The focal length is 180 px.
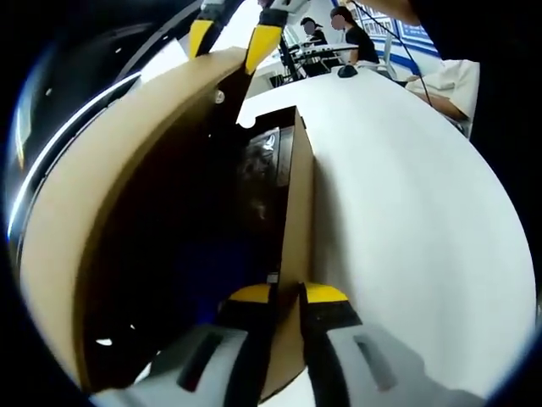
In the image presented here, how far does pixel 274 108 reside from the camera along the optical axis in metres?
0.486

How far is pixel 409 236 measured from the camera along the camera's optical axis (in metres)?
0.157

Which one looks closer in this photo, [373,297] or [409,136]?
[373,297]

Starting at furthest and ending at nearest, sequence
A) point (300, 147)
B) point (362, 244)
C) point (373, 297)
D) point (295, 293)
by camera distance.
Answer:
point (300, 147), point (362, 244), point (373, 297), point (295, 293)

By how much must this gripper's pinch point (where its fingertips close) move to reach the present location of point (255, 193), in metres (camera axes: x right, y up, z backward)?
(-0.027, 0.063, -0.064)

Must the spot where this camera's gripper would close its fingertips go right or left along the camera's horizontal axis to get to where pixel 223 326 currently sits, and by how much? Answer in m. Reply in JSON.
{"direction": "left", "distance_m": 0.023}

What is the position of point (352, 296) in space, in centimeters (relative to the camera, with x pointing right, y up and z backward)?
(6.8, -8.8, -14.7)

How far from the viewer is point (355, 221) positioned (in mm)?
194

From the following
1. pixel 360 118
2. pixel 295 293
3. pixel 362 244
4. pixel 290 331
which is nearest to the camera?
pixel 290 331

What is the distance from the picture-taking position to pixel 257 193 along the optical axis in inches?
7.41

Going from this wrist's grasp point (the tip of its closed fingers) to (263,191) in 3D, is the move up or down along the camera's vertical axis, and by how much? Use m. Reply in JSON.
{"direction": "up", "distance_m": 0.065}

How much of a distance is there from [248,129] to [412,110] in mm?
356

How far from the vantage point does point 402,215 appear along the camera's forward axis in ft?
0.571

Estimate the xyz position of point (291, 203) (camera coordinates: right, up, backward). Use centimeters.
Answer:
(0.7, 0.1, -14.6)

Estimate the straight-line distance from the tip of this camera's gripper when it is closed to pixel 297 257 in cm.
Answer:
1.9

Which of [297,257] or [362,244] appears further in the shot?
[362,244]

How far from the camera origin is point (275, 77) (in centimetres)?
253.4

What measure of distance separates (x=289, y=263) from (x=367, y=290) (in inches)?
3.71

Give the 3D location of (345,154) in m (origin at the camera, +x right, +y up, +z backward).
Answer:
(0.100, 0.080, -0.264)

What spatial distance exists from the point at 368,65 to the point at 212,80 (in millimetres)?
1765

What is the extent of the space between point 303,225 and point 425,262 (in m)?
0.139

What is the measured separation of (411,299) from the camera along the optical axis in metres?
0.120

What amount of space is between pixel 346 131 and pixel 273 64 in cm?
195.6

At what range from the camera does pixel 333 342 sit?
0.051m

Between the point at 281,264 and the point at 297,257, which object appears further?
the point at 297,257

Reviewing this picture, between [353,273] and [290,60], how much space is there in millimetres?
939

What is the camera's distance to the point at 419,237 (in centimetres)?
15.1
